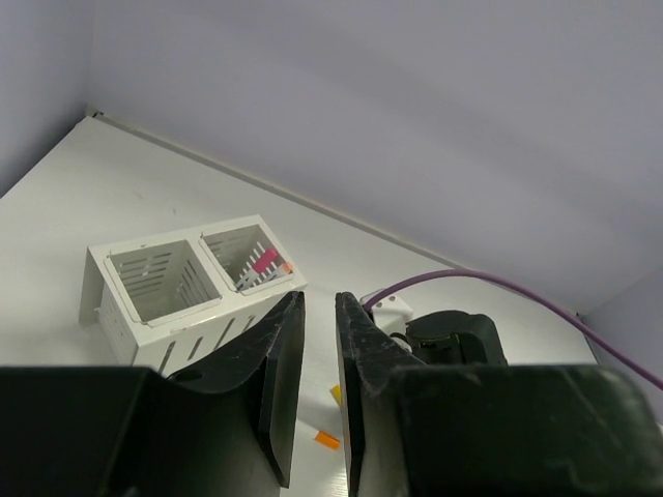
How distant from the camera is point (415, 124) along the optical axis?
68.8cm

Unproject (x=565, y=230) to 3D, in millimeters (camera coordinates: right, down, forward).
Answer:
(481, -50, 839)

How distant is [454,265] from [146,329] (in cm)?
69.4

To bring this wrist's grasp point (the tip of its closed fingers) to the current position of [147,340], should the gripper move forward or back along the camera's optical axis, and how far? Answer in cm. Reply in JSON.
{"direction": "forward", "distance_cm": 17.3}

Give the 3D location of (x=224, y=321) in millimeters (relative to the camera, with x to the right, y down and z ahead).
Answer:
(-105, 64, 387)

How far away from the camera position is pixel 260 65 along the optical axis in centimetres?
62.7

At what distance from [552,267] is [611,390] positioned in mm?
1005

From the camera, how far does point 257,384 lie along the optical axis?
0.069m

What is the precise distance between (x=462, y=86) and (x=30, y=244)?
0.636m

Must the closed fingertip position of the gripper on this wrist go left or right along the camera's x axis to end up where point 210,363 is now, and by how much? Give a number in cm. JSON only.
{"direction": "left", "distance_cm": 1.9}

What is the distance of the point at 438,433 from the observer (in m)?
0.030

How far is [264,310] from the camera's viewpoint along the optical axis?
433mm

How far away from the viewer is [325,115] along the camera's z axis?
680 millimetres

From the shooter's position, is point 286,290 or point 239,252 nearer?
point 286,290

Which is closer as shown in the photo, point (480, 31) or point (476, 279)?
point (480, 31)

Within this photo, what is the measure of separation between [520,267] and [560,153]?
0.292 m

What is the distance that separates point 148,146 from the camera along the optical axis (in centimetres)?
66.0

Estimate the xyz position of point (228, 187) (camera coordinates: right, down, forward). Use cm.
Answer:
(-18.0, -11.3, 68.9)

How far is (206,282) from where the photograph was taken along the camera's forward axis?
0.398m

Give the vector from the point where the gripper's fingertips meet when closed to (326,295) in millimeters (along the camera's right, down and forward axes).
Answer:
(-6, 48, 480)

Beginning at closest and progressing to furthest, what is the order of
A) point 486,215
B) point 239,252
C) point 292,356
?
point 292,356 < point 239,252 < point 486,215

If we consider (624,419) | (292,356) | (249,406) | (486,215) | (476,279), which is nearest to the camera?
(624,419)

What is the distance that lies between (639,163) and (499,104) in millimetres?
302

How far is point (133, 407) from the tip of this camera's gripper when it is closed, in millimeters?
116

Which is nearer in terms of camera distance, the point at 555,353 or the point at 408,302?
the point at 408,302

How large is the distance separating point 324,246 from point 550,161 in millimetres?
438

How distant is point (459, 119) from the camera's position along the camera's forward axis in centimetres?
67.9
